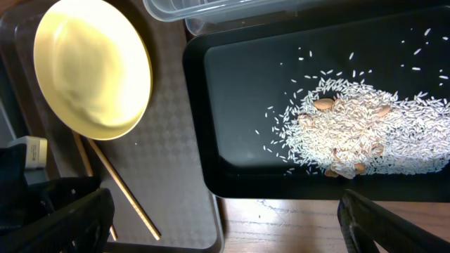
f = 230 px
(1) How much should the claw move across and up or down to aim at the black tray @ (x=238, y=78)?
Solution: Right: 1.6 cm, up: 1.0 cm
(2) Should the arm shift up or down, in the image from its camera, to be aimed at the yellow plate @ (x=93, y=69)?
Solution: Up
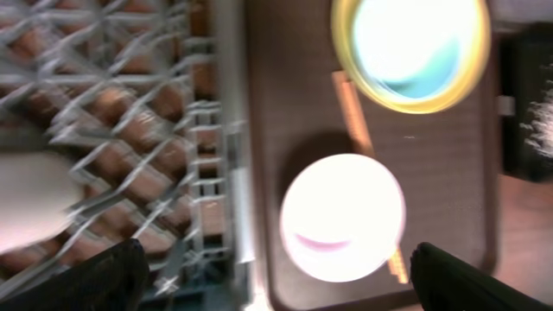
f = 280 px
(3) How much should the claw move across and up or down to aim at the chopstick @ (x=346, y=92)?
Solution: Right: 7.4 cm, up: 0.1 cm
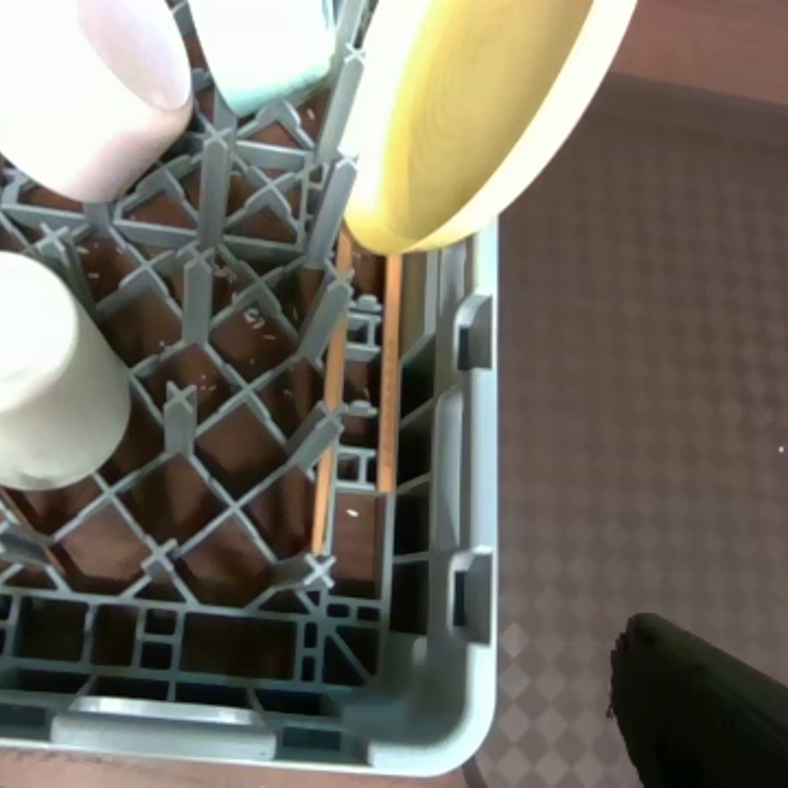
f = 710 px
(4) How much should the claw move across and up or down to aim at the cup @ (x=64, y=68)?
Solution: Left: 8.1 cm, up: 6.6 cm
